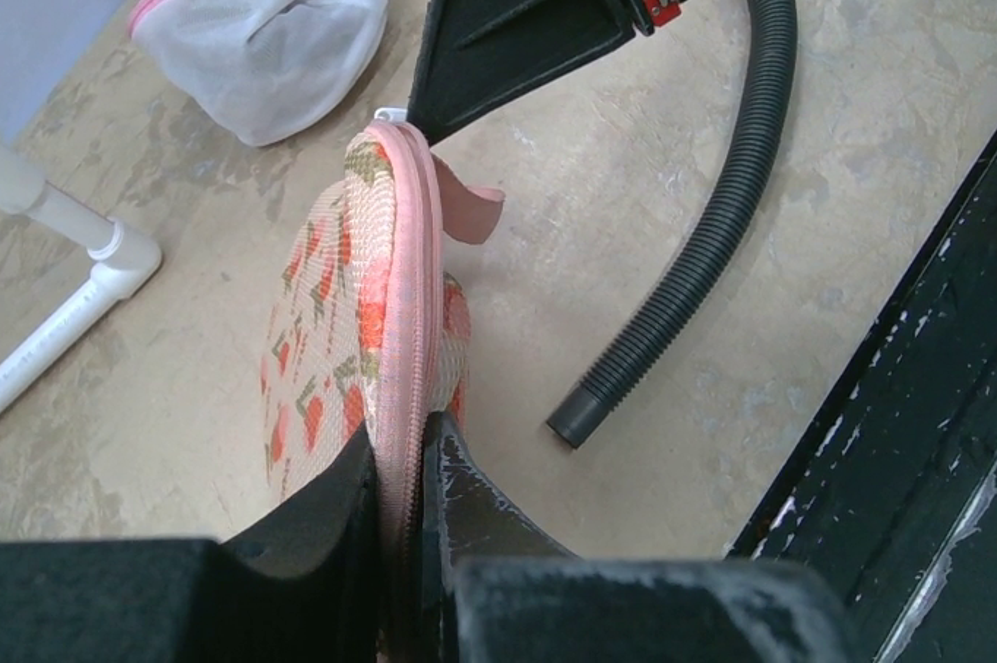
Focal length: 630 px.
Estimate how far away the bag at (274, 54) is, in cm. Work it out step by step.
True size ≈ 15.0 cm
Edges: (148, 54), (373, 54)
Size in pixels = 373 - 148 = 225 px
Depth = focal length × true size / size in pixels = 630 × 15.0 / 225 = 42.0 cm
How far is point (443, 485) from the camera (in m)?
0.099
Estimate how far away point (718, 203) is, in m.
0.334
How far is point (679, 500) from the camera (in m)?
0.319
